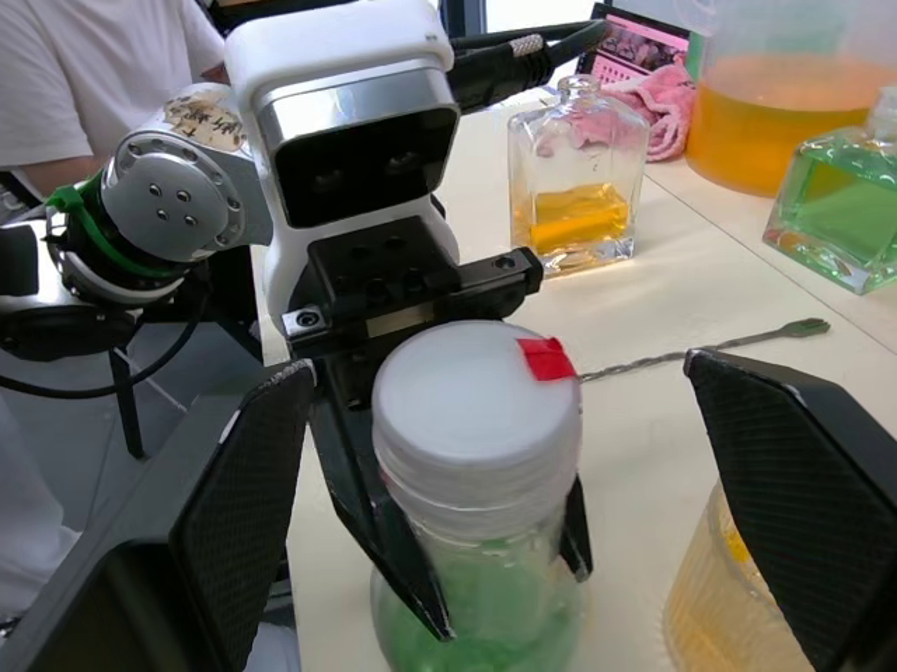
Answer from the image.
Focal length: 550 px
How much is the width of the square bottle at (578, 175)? Approximately 9.8 cm.
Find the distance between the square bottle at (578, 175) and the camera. Approximately 40.3 cm.
